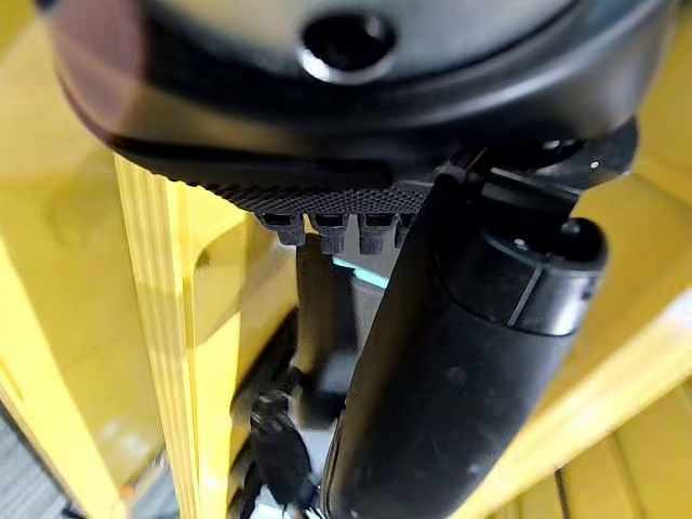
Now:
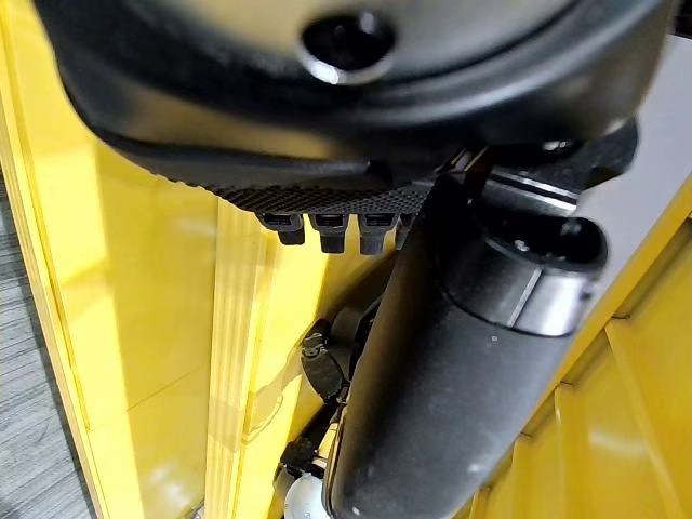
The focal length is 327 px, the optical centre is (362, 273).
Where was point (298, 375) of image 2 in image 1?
[236, 318]
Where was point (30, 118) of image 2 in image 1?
out of view
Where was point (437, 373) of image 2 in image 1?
moved
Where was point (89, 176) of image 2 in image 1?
out of view
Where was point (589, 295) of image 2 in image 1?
on the gripper
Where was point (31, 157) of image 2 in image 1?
out of view
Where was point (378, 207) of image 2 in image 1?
on the gripper
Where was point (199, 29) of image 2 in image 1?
on the gripper
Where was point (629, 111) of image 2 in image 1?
on the gripper
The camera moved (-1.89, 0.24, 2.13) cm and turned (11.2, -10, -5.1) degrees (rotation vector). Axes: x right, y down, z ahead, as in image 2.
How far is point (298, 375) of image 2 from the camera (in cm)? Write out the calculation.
In image 1: (236, 318)
Lens distortion: small
Without the rotation = (236, 318) rotated by (-11.2, 10, 5.1) degrees = (288, 373)
Parallax in x = 288 - 298 = -10 px
Pixels from centre = 288 - 362 = -74 px
Depth = (focal length * move right - pixels from centre * move ahead) / parallax = (327 * (-1.89) - (-74) * 2.13) / (-10) = (-618.03 - (-157.62)) / (-10) = -460.41 / (-10) = 46.0 cm
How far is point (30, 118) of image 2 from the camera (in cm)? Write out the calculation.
In image 1: out of view, so can't triangulate
Depth: about 40.3 cm
